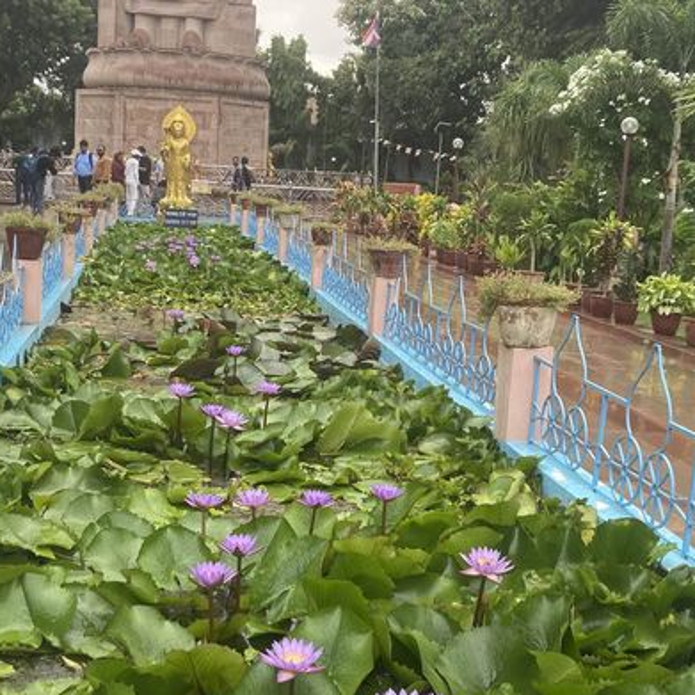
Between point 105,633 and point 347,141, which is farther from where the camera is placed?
point 347,141

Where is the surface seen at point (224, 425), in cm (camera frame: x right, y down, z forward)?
(-47, 30, 437)

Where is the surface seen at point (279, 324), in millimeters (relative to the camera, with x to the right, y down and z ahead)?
(-492, -167, 8255)

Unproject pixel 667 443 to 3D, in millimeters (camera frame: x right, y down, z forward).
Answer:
(1096, 330, 3911)

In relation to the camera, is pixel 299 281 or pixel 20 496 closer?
pixel 20 496

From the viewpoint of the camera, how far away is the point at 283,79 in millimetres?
42729

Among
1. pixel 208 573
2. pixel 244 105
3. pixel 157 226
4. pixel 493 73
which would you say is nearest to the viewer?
pixel 208 573

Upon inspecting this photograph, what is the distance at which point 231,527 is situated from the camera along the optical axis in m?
3.69

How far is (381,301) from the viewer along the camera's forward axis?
815 cm

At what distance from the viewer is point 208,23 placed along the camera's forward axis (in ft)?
94.1

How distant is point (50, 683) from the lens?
2.72m

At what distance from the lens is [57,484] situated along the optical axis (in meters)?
4.08

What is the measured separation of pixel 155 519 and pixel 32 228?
4.15 meters

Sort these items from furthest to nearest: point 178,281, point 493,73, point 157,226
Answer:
point 493,73 → point 157,226 → point 178,281

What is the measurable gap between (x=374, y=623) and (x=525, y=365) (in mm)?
2520

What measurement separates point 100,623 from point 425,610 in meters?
0.88

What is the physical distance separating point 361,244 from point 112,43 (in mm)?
21392

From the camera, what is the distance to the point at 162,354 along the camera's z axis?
708cm

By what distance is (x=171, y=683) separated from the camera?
2417mm

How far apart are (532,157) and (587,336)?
428 inches

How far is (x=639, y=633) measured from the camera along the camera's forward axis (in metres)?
2.98

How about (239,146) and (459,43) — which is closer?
(239,146)

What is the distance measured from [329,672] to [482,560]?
1.49 ft
